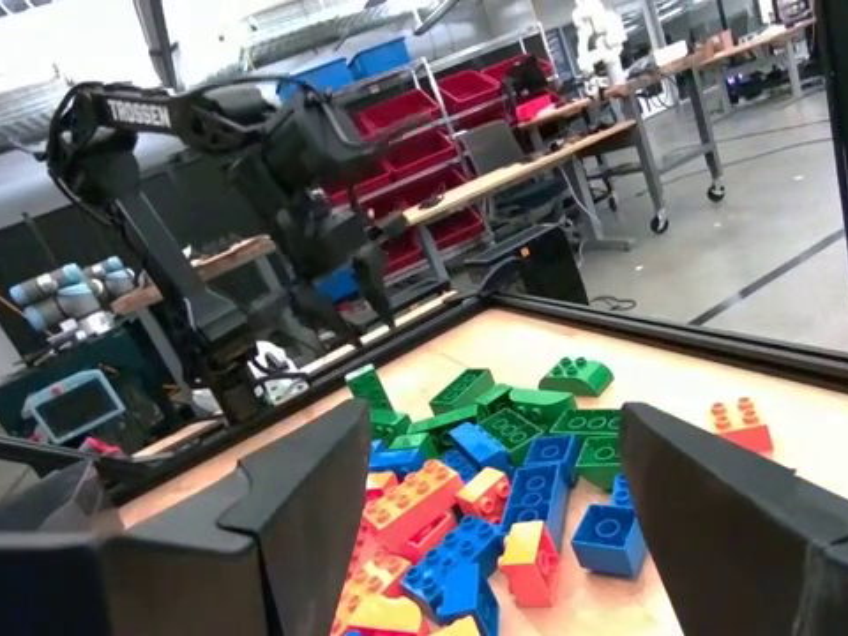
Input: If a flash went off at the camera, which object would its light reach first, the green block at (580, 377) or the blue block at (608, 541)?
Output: the blue block
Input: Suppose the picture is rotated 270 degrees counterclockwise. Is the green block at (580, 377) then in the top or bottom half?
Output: bottom
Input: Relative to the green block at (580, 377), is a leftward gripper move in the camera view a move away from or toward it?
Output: away from
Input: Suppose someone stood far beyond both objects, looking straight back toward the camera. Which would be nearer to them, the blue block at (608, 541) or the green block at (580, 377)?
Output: the green block
